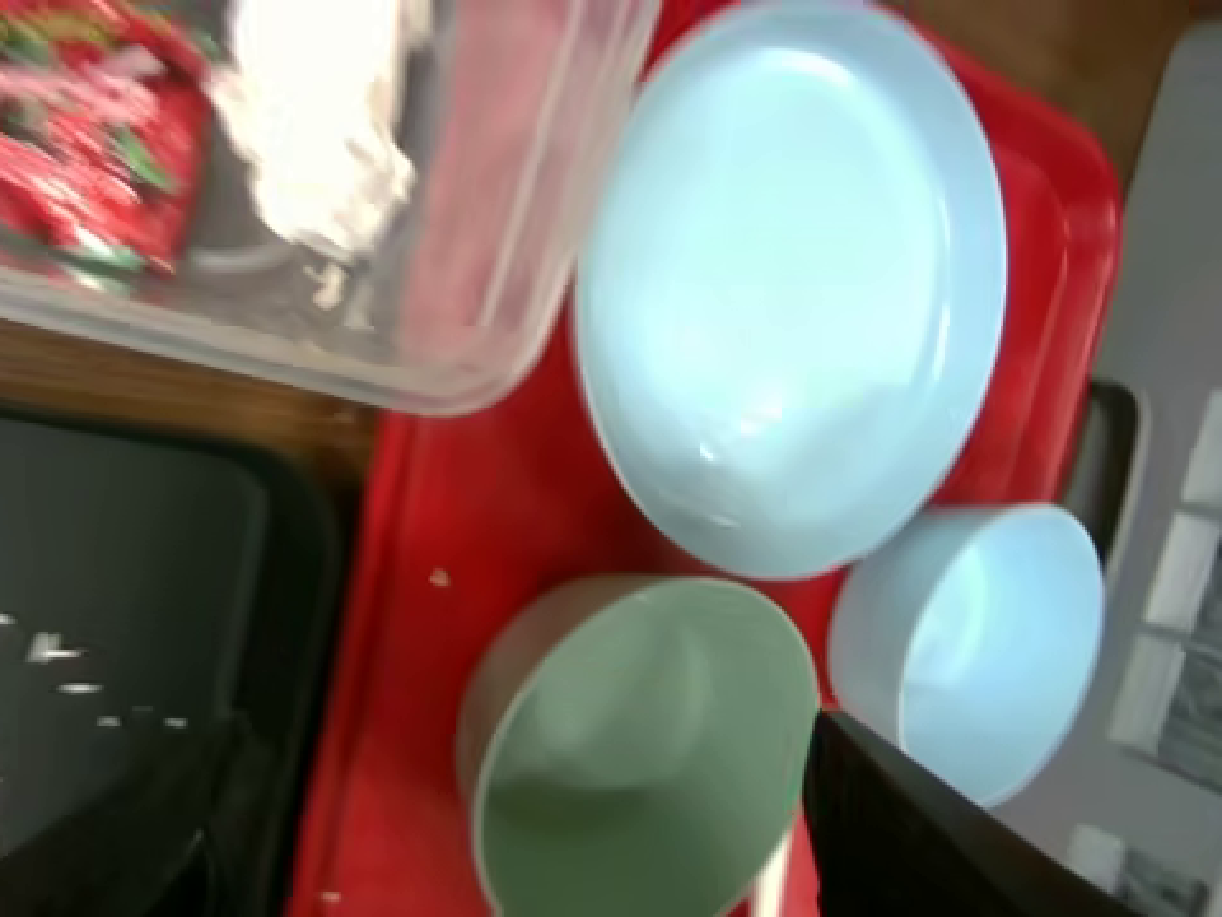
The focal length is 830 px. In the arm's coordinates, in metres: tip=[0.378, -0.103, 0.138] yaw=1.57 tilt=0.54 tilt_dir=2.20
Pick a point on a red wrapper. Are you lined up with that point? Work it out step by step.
Red wrapper: pixel (6, 105)
Spot straight below the gripper: (326, 539)
Gap right in the image ≈ -0.060 m
Gap up in the image ≈ 0.095 m
Image right, in the arm's axes = (cos(yaw), sin(yaw)) = (cos(1.57), sin(1.57)) = (0.001, 1.000)
Image up, in the arm's axes = (-sin(yaw), cos(yaw)) = (-1.000, 0.001)
Move = gap right * image right + gap up * image up = -0.060 * (0.001, 1.000) + 0.095 * (-1.000, 0.001) = (-0.095, -0.060) m
Goal = tip + move = (0.378, -0.103) + (-0.095, -0.060) = (0.283, -0.163) m
Distance to move = sqrt((-0.095)^2 + (-0.060)^2) = 0.112 m
Lined up (within 0.02 m)? 0.112 >= 0.02, so no
